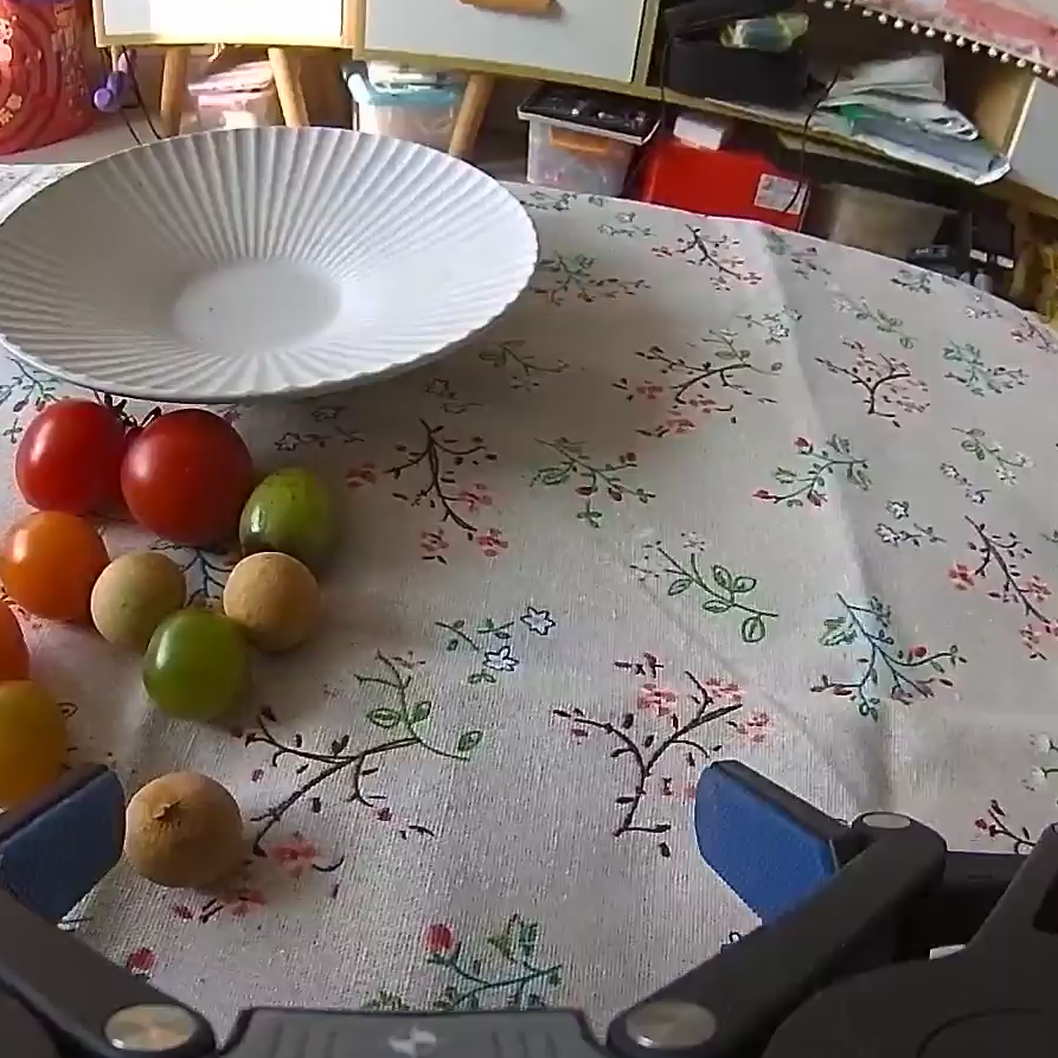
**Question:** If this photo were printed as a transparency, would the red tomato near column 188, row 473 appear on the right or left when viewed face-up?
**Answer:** left

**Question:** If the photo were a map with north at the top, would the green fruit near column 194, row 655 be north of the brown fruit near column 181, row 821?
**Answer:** yes

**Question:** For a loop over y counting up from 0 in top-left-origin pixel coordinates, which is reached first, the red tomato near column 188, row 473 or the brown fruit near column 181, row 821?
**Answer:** the red tomato

